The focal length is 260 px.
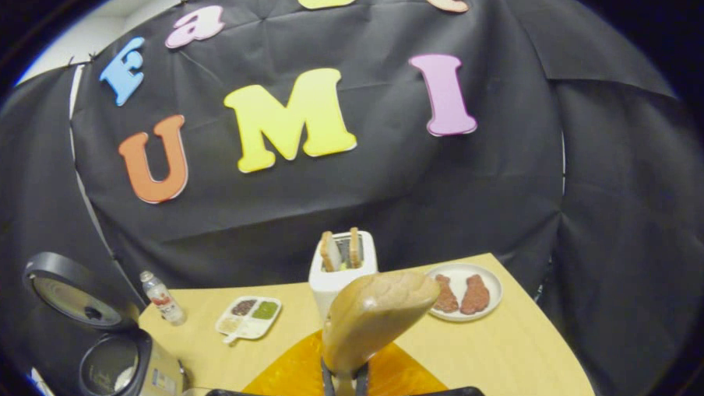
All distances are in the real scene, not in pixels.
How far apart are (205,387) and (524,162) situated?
45.07 inches

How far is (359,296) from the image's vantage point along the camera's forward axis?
0.247 ft

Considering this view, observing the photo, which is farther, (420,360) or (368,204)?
(368,204)

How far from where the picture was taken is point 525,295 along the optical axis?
0.444 m

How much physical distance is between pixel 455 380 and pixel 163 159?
3.352 ft

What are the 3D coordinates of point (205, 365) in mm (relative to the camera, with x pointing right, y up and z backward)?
(-332, -414, -367)

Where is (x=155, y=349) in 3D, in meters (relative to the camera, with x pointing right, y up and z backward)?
(-0.364, -0.299, -0.265)

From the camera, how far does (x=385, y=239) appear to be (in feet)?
2.555

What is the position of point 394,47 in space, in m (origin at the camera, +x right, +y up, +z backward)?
(0.139, 0.554, -0.652)

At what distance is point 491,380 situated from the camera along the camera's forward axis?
0.261 meters

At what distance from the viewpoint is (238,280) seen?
78.1 centimetres

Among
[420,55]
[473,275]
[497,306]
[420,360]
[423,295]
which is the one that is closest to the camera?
[423,295]

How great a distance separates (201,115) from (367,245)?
2.229 ft

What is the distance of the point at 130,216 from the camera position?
26.08 inches

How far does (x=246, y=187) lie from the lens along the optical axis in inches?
28.58

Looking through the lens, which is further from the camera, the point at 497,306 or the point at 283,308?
the point at 283,308

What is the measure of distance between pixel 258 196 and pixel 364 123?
1.327 feet

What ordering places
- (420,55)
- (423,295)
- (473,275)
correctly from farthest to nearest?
(420,55) → (473,275) → (423,295)

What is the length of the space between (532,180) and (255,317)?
0.995m

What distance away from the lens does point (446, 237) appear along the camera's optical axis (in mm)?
782

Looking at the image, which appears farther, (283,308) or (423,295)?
(283,308)

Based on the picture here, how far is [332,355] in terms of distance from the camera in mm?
83

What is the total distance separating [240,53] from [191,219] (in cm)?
65.7
